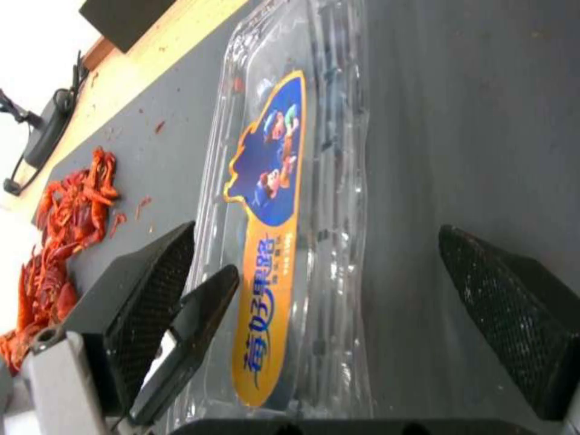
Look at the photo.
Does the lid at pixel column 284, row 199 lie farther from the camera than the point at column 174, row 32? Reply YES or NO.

NO

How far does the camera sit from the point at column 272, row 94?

7.4 inches

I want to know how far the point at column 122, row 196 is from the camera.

13.2 inches

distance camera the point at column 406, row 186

5.8 inches

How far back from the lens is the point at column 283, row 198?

5.9 inches

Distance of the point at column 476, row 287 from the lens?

3.8 inches

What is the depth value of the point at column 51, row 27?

24.3 inches

